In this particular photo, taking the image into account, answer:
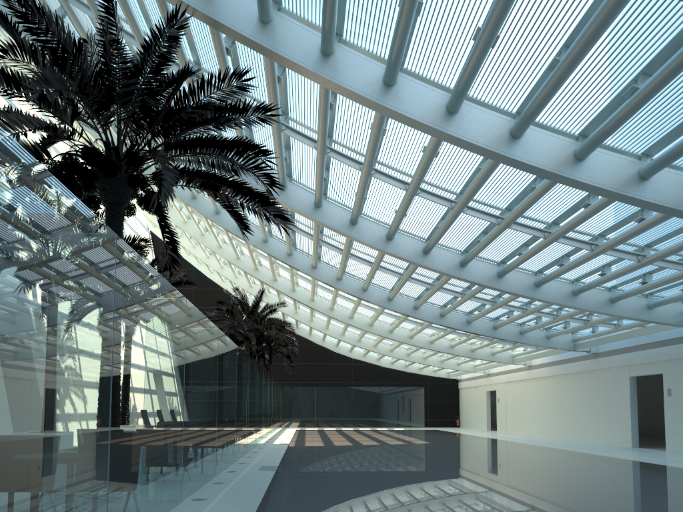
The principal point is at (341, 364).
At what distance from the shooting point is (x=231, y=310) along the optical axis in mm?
26652

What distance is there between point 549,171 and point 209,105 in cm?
478

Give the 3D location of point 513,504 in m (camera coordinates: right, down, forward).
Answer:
(2.26, 1.84, 7.64)

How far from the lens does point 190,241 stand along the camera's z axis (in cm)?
3106

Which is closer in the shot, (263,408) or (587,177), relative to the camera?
(587,177)

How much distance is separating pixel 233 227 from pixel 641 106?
1530 centimetres

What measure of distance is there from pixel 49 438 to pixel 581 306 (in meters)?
13.3

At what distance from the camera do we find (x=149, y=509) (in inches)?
233

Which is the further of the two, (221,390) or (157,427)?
(221,390)

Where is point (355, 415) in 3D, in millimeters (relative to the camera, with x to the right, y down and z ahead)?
(877, 3261, 37285)

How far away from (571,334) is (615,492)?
12.9 metres

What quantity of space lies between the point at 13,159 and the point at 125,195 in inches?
214

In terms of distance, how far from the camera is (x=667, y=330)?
1525 cm

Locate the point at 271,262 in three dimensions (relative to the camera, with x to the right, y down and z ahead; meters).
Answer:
(-2.77, -4.01, 22.89)

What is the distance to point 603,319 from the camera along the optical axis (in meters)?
16.5

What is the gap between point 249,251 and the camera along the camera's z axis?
23.0 meters

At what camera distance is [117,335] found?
489 centimetres

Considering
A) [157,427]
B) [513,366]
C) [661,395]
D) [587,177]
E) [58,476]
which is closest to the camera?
[58,476]

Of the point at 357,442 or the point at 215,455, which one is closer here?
the point at 215,455

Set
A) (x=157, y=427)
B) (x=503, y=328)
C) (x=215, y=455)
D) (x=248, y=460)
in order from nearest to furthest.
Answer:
1. (x=157, y=427)
2. (x=215, y=455)
3. (x=248, y=460)
4. (x=503, y=328)

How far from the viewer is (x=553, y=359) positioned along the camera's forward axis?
24.2 m

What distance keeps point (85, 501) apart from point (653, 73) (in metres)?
7.38

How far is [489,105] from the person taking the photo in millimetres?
8207
